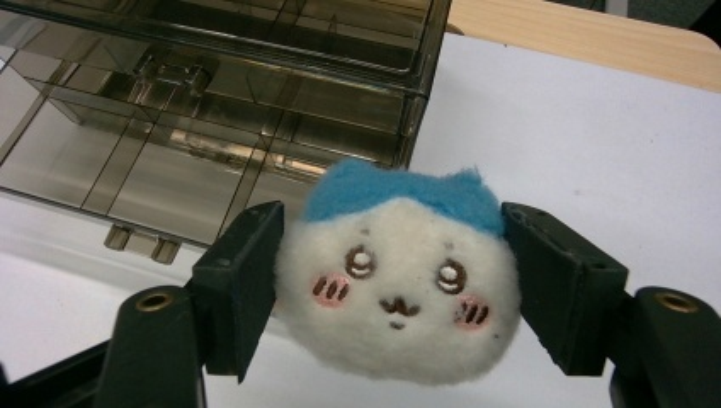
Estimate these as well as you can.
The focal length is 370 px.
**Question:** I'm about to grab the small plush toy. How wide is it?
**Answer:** About 4.9 centimetres across.

